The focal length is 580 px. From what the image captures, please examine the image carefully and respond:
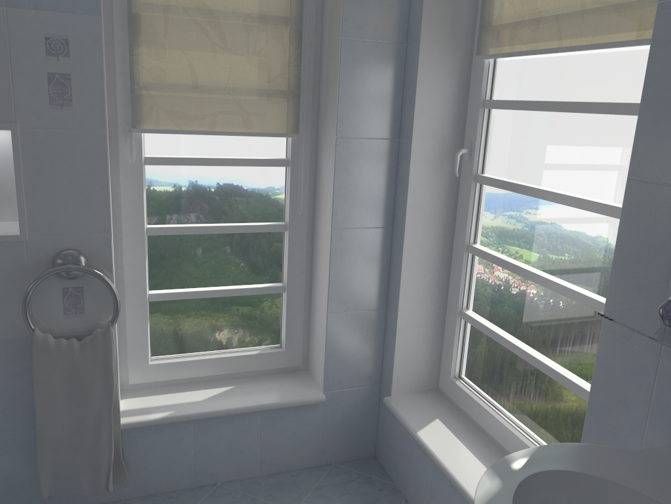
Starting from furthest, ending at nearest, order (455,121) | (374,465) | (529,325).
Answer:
(374,465)
(455,121)
(529,325)

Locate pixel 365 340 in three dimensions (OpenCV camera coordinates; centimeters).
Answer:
(12, 36, 232)

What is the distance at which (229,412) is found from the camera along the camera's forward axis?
2.16 meters

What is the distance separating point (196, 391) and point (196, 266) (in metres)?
0.49

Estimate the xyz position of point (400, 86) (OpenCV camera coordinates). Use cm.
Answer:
(24, -60, 210)

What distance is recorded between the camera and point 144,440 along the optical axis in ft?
6.92

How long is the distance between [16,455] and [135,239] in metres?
0.83

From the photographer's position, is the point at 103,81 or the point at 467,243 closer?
the point at 103,81

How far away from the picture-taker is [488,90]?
6.49 ft

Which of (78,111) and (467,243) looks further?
(467,243)

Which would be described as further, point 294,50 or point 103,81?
point 294,50

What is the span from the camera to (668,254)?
111cm

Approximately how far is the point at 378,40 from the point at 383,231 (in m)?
0.69

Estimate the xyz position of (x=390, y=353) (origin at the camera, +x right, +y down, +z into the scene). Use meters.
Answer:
(0.22, 0.40, 2.30)

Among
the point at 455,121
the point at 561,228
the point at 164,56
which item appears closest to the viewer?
the point at 561,228

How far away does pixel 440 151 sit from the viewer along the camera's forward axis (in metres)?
2.12

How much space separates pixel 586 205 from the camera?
5.16 feet

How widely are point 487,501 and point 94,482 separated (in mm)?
1558

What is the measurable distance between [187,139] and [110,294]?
61 centimetres

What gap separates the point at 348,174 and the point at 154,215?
73cm

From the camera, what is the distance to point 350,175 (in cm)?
213

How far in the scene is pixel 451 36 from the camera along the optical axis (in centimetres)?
202

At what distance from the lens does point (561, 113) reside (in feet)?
5.43
